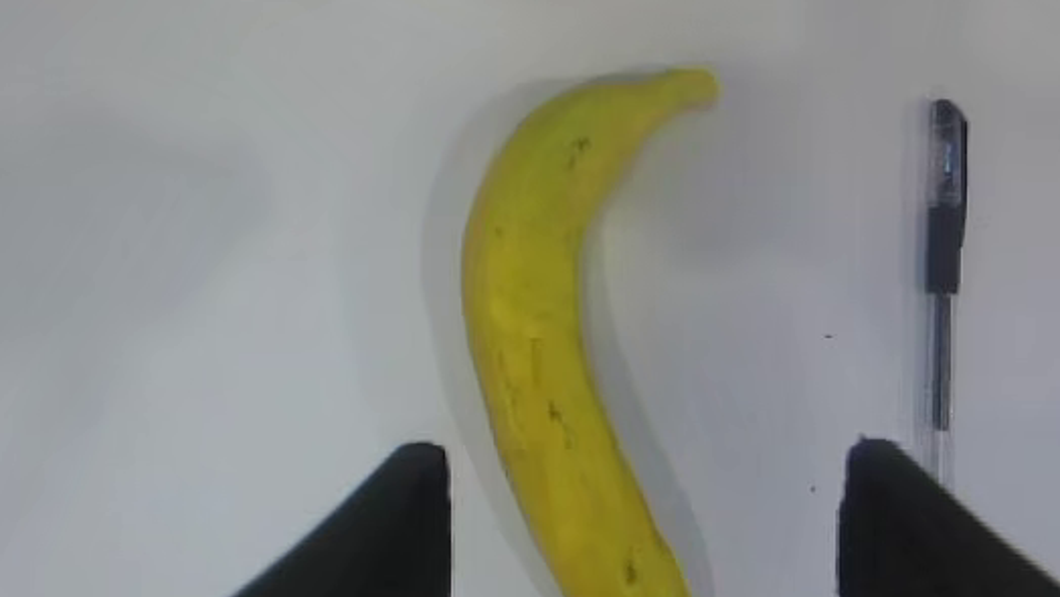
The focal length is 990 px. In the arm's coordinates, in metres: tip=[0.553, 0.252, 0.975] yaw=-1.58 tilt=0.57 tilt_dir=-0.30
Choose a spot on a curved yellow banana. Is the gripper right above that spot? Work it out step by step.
Curved yellow banana: pixel (569, 385)
Where the gripper would land: (532, 462)
Offset right in the picture ≈ 0.010 m
Offset up in the picture ≈ 0.021 m
Picture right, in the arm's axes = (cos(yaw), sin(yaw)) = (cos(-1.58), sin(-1.58)) = (-0.009, -1.000)
Picture up, in the arm's axes = (-sin(yaw), cos(yaw)) = (1.000, -0.009)
Move = offset right * picture right + offset up * picture up = 0.010 * (-0.009, -1.000) + 0.021 * (1.000, -0.009) = (0.021, -0.010) m
Target = tip + move = (0.553, 0.252) + (0.021, -0.010) = (0.574, 0.242) m
Length of the move = sqrt(0.021^2 + (-0.010)^2) = 0.023 m
Lined up (within 0.02 m)? 0.023 >= 0.02, so no
